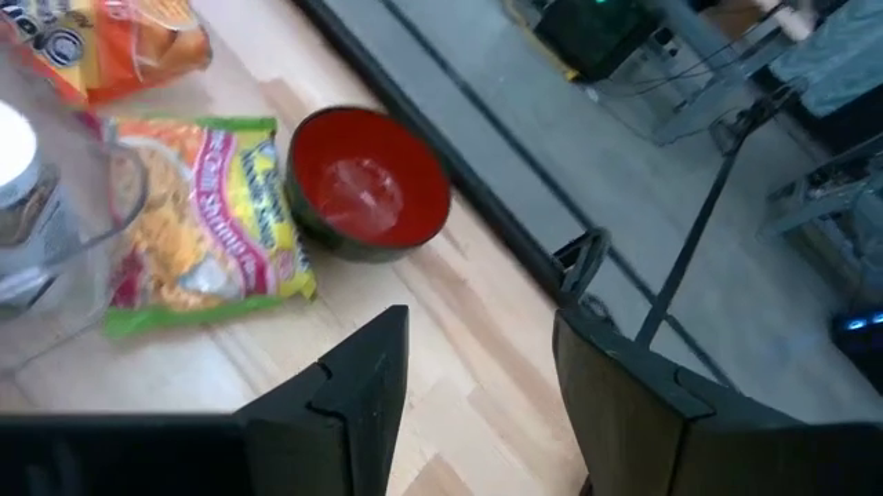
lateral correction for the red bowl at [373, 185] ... left
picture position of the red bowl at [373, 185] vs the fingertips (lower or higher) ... higher
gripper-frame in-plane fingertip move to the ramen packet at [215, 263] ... 0.138 m left and 0.040 m down
